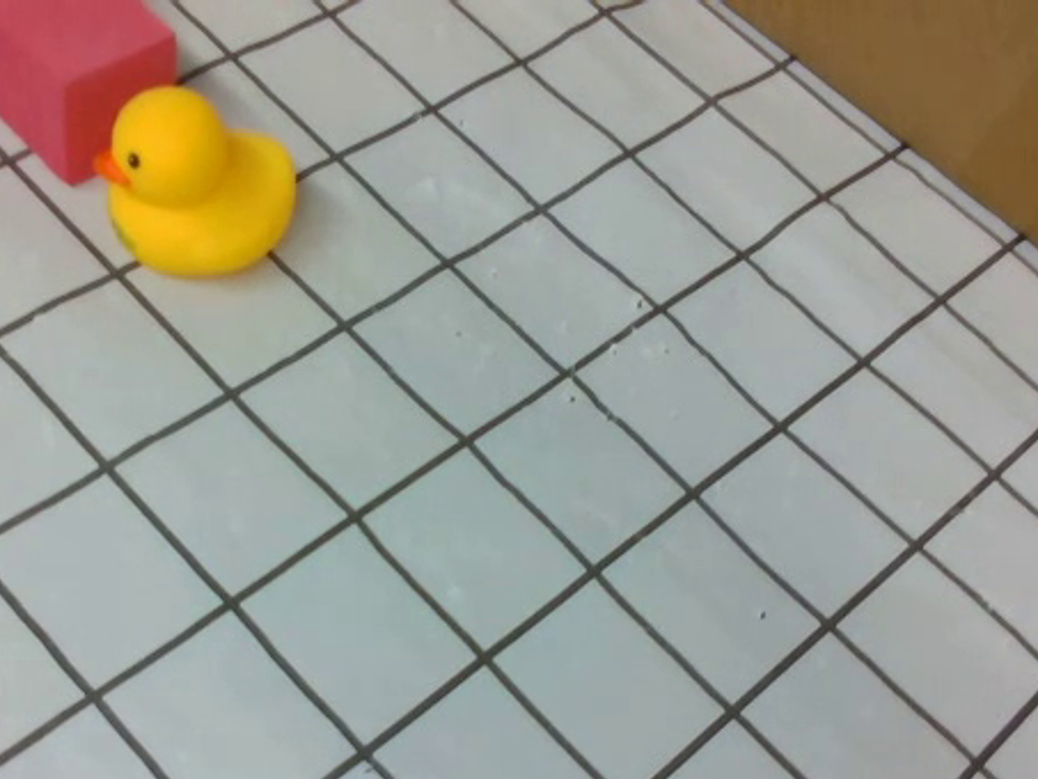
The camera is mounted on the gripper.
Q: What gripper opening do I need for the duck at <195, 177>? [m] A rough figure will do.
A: approximately 0.05 meters
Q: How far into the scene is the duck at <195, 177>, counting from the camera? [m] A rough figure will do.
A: approximately 0.36 meters
